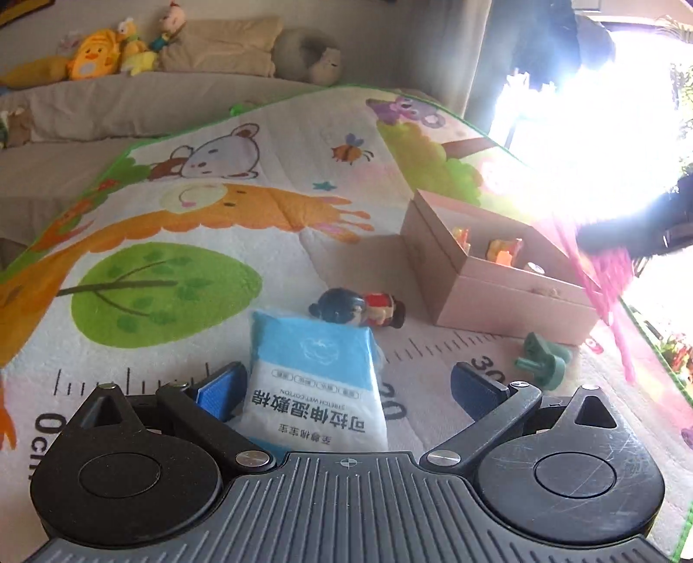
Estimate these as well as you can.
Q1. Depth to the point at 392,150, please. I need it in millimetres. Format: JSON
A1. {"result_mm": 596}

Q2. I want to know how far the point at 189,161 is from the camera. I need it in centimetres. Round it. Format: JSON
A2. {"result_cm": 61}

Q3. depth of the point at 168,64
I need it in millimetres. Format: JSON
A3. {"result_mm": 880}

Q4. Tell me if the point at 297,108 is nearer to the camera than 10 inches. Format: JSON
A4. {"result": false}

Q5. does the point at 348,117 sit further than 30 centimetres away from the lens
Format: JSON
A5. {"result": true}

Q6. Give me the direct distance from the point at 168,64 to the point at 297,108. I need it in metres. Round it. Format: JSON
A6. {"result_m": 0.75}

